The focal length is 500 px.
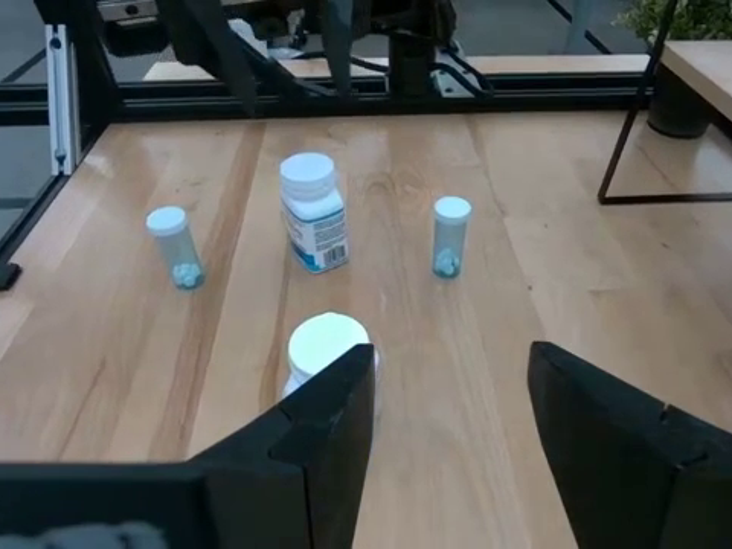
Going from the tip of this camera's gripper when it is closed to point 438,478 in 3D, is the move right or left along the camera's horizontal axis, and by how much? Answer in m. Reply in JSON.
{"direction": "right", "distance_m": 0.022}

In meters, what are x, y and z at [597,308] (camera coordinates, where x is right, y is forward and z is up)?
(0.175, 0.360, -0.026)

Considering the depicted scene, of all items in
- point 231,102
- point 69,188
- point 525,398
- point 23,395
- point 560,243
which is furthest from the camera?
point 231,102

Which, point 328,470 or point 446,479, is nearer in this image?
point 328,470

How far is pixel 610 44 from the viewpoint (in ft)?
8.748

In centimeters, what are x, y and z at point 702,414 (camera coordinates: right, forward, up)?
(21.1, 29.2, -8.8)

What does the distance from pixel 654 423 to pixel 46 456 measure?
1.094ft

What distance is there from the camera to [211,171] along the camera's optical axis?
1.695ft

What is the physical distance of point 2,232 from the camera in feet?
1.534

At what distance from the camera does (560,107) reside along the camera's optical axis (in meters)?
0.588

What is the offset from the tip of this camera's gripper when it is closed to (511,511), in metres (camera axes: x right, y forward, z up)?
(0.059, 0.151, -0.109)

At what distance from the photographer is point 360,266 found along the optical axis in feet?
1.329

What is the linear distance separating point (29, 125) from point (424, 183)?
46.9 cm

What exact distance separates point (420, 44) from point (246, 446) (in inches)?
22.66

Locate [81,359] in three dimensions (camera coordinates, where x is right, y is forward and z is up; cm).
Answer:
(-19.2, 34.9, -5.8)

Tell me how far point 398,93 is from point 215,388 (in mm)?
416

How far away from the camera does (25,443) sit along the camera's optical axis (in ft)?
0.998

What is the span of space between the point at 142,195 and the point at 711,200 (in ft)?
1.800

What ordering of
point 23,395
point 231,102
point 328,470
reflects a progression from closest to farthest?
point 328,470
point 23,395
point 231,102

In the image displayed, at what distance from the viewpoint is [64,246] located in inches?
17.19

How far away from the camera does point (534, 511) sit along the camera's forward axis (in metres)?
0.258

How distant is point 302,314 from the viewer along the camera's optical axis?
1.210 ft

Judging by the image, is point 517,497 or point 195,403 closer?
point 517,497

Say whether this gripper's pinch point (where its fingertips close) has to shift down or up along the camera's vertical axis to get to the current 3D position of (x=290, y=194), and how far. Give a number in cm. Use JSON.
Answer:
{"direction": "up", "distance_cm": 7.7}

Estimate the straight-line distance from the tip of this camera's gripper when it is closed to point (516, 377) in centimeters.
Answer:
23.2

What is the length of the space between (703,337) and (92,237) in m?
0.498

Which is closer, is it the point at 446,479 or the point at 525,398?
the point at 446,479
